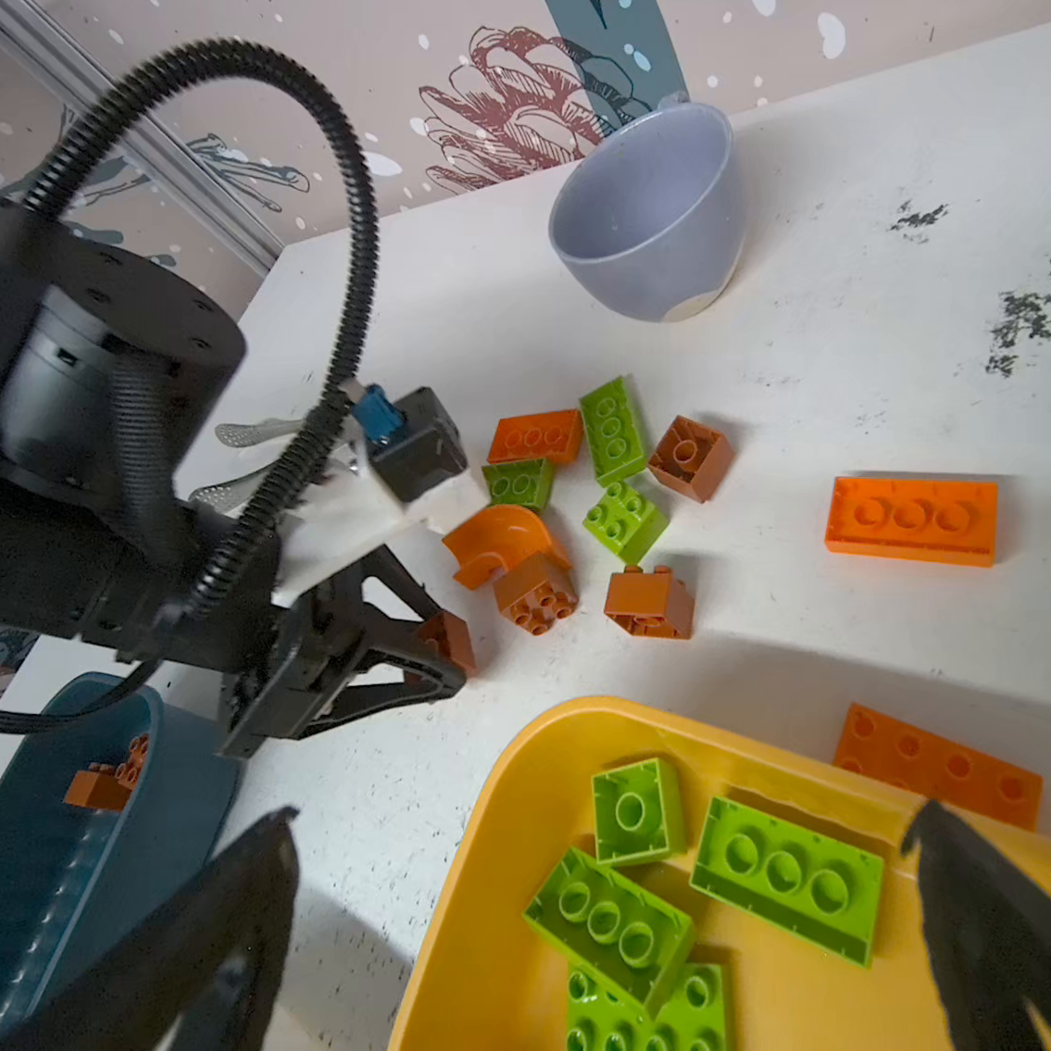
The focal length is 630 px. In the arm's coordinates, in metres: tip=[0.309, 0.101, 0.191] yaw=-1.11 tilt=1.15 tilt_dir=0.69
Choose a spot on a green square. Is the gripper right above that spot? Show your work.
Green square: pixel (639, 821)
Going straight down, the gripper lands at: (829, 911)
Error right in the picture ~ -0.064 m
Error up in the picture ~ 0.029 m
Picture right, in the arm's axes = (cos(yaw), sin(yaw)) = (cos(-1.11), sin(-1.11)) = (0.445, -0.896)
Picture up, in the arm's axes = (-sin(yaw), cos(yaw)) = (0.896, 0.445)
Move = error right * picture right + error up * picture up = -0.064 * (0.445, -0.896) + 0.029 * (0.896, 0.445) = (-0.002, 0.070) m
Goal = tip + move = (0.309, 0.101) + (-0.002, 0.070) = (0.307, 0.171) m
Distance to move = sqrt((-0.002)**2 + 0.070**2) = 0.070 m
Lined up (within 0.02 m)? 0.070 >= 0.02, so no
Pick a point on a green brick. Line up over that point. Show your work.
Green brick: pixel (781, 871)
Going straight down, the gripper lands at: (829, 911)
Error right in the picture ~ -0.014 m
Error up in the picture ~ 0.012 m
Picture right, in the arm's axes = (cos(yaw), sin(yaw)) = (cos(-1.11), sin(-1.11)) = (0.445, -0.896)
Picture up, in the arm's axes = (-sin(yaw), cos(yaw)) = (0.896, 0.445)
Move = error right * picture right + error up * picture up = -0.014 * (0.445, -0.896) + 0.012 * (0.896, 0.445) = (0.005, 0.018) m
Goal = tip + move = (0.309, 0.101) + (0.005, 0.018) = (0.314, 0.119) m
Distance to move = sqrt(0.005**2 + 0.018**2) = 0.019 m
Lined up before moving (within 0.02 m)? 0.019 < 0.02, so yes
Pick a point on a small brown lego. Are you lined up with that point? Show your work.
Small brown lego: pixel (651, 605)
Going straight down, the gripper lands at: (829, 911)
Error right in the picture ~ -0.050 m
Error up in the picture ~ 0.109 m
Picture right, in the arm's axes = (cos(yaw), sin(yaw)) = (cos(-1.11), sin(-1.11)) = (0.445, -0.896)
Picture up, in the arm's axes = (-sin(yaw), cos(yaw)) = (0.896, 0.445)
Move = error right * picture right + error up * picture up = -0.050 * (0.445, -0.896) + 0.109 * (0.896, 0.445) = (0.075, 0.093) m
Goal = tip + move = (0.309, 0.101) + (0.075, 0.093) = (0.384, 0.194) m
Distance to move = sqrt(0.075**2 + 0.093**2) = 0.119 m
Lined up (within 0.02 m)? 0.119 >= 0.02, so no
